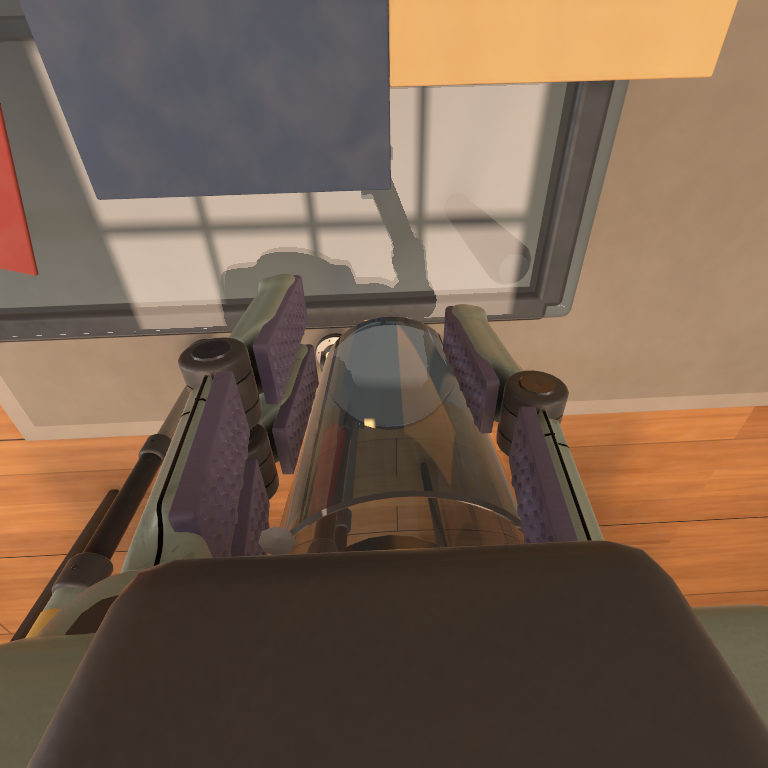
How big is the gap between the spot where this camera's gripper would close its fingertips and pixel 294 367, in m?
0.029

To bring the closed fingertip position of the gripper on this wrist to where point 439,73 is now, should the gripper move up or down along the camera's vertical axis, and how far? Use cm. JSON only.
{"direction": "up", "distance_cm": 25.2}

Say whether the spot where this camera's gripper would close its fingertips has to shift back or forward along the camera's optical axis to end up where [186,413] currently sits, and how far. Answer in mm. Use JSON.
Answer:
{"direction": "back", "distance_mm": 52}

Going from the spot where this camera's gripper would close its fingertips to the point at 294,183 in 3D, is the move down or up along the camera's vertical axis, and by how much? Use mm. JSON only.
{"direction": "up", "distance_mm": 181}

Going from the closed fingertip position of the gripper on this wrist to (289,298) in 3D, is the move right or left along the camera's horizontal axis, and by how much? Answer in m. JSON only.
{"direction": "left", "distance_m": 0.026}

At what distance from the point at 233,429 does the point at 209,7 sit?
15.48 inches

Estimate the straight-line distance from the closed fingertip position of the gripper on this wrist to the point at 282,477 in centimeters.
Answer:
116.3

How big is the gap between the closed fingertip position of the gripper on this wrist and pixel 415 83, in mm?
326

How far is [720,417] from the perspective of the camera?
3.792 ft

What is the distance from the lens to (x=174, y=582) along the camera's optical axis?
2.2 cm

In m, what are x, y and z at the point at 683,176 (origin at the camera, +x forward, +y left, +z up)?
(0.774, -0.573, 0.397)

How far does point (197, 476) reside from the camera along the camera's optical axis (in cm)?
6.1

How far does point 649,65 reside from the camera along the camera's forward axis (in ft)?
1.128

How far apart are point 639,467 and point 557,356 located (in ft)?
1.843

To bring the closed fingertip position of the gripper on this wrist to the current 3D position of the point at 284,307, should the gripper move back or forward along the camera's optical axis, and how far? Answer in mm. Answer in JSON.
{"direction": "back", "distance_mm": 20}

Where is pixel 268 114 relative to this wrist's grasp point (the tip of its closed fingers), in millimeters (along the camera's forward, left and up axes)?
(219, 99, 225)

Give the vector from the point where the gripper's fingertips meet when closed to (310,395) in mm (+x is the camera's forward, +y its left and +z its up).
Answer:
(10, 24, -13)

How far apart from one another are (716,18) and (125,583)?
1.709 feet

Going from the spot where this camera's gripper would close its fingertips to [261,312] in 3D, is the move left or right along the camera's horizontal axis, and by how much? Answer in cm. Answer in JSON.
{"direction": "left", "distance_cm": 3.1}

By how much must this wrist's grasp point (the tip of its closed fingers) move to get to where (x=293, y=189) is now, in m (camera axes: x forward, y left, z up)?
(0.253, 0.085, 0.176)
